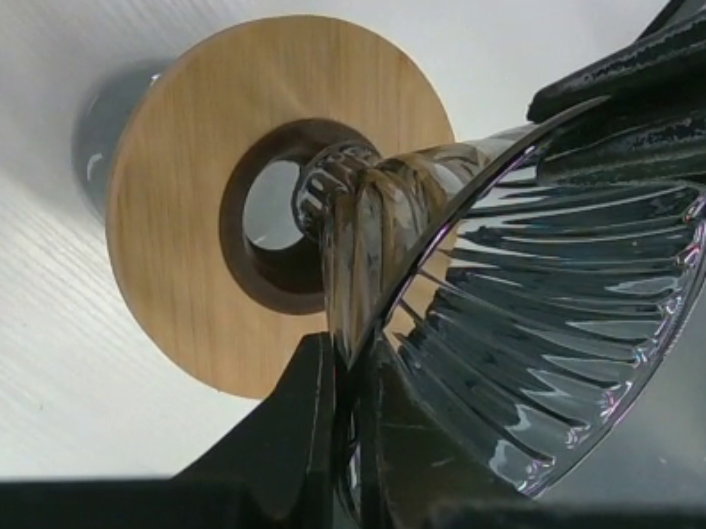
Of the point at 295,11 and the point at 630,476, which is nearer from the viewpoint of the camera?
the point at 295,11

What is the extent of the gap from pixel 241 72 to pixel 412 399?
0.390ft

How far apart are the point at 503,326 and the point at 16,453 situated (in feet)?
0.814

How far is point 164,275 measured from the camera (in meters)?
0.194

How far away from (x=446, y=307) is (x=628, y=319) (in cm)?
5.1

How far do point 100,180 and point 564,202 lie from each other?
0.215 meters

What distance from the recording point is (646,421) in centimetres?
60.1

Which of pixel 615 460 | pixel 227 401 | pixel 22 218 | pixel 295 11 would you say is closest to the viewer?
pixel 22 218

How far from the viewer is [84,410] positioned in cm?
33.7

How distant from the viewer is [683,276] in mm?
192

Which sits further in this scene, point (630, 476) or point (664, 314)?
point (630, 476)

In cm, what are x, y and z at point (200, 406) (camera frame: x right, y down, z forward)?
(-8.2, 7.6, 37.1)

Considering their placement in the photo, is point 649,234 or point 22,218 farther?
point 22,218

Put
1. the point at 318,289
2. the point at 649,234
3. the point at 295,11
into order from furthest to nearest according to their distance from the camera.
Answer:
1. the point at 295,11
2. the point at 318,289
3. the point at 649,234

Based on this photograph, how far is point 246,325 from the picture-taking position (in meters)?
0.212

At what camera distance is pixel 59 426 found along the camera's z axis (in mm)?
332

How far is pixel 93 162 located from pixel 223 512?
30.2 cm

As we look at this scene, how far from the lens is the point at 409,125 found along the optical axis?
0.741 feet

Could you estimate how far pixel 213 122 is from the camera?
19.1cm

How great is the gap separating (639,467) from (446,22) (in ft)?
1.423

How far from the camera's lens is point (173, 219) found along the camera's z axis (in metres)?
0.192

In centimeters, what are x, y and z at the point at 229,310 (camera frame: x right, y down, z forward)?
(-3.7, 1.4, 20.7)

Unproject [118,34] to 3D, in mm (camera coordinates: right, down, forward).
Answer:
(-103, -101, 304)
